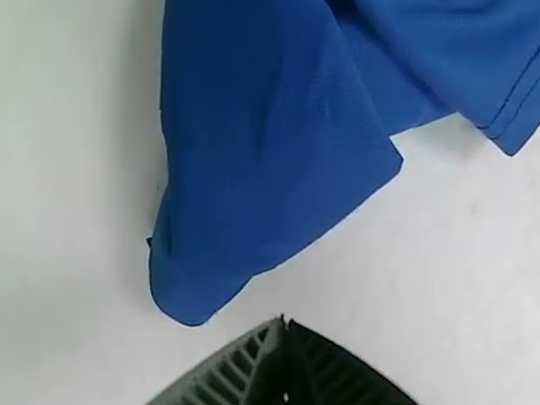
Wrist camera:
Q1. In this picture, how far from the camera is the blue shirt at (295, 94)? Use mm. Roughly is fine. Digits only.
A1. 187

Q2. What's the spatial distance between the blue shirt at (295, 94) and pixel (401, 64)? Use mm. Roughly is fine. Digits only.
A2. 38

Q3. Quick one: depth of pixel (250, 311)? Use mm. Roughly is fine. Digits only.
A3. 247

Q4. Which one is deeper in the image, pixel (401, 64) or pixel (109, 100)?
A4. pixel (109, 100)

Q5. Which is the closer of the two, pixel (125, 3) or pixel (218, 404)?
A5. pixel (218, 404)

